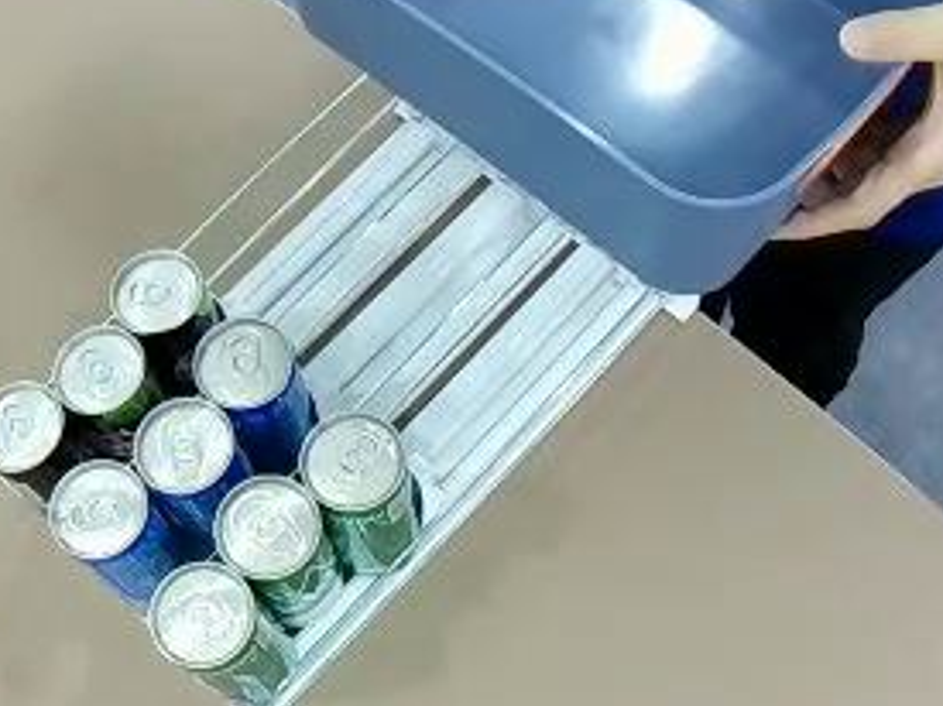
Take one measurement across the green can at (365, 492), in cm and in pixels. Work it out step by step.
Actual span ≈ 4.4 cm
Edge pixels: (323, 510), (409, 475)
Apparent span = √((409 − 323)² + (510 − 475)²) = 93 px
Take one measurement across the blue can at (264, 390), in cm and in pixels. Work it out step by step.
Actual span ≈ 4.3 cm
Edge pixels: (227, 417), (297, 368)
Apparent span = √((297 − 227)² + (417 − 368)²) = 85 px
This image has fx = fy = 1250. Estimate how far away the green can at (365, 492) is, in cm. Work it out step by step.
Depth = focal length × actual span ÷ apparent span = 1250 × 4.4 ÷ 93 = 59.1 cm
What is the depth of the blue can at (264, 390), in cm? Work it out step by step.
Depth = focal length × actual span ÷ apparent span = 1250 × 4.3 ÷ 85 = 63.2 cm
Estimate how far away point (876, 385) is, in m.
1.634
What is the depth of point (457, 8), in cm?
59.7
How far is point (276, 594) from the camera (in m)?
0.615
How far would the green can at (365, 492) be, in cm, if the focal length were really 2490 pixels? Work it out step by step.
Depth = focal length × actual span ÷ apparent span = 2490 × 4.4 ÷ 93 = 117.8 cm
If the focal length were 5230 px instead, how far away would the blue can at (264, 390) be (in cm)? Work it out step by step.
Depth = focal length × actual span ÷ apparent span = 5230 × 4.3 ÷ 85 = 264.6 cm
